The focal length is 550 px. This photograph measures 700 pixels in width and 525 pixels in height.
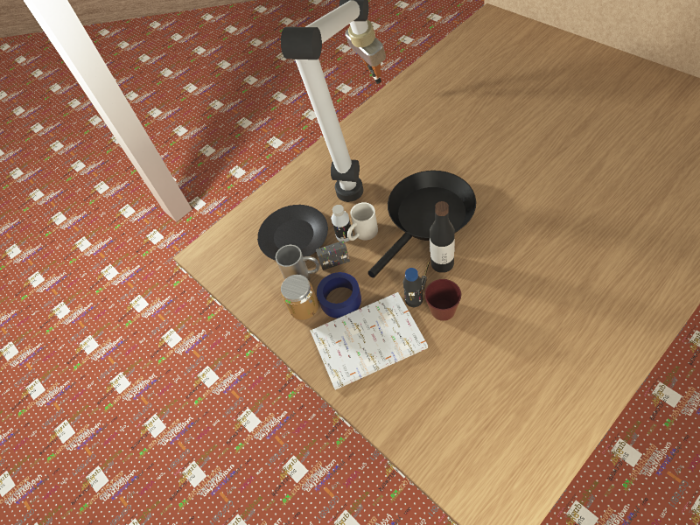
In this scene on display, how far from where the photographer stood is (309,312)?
1.37 m

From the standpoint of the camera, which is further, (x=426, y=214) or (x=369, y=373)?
(x=426, y=214)

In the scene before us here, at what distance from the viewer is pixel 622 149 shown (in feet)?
5.11

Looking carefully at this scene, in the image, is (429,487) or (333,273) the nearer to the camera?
(429,487)

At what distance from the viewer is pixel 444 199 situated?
154.3 centimetres

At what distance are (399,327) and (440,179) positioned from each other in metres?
0.48

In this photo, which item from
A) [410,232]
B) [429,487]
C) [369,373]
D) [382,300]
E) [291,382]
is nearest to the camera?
[429,487]

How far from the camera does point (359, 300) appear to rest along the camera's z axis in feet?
4.52

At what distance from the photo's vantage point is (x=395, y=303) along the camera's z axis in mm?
1367

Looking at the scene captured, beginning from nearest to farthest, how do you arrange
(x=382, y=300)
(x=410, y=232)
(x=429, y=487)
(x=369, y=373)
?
1. (x=429, y=487)
2. (x=369, y=373)
3. (x=382, y=300)
4. (x=410, y=232)

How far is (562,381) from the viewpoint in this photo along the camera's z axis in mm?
1210

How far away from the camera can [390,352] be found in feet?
4.25

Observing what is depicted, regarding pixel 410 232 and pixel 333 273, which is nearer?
pixel 333 273

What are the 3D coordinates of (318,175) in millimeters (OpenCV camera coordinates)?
(-95, -266, 1672)

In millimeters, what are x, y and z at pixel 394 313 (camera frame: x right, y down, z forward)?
(109, 126, 1351)

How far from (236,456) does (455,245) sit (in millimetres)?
1264

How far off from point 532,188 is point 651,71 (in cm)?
61.9

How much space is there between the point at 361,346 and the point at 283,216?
0.49 meters

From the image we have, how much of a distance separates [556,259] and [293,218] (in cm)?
72.4

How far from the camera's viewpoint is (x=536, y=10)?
6.282 feet

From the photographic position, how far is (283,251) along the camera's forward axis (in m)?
1.41

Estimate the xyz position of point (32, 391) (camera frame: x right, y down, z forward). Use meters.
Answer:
(-1.401, 0.570, 2.415)

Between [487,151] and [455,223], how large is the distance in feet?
0.95
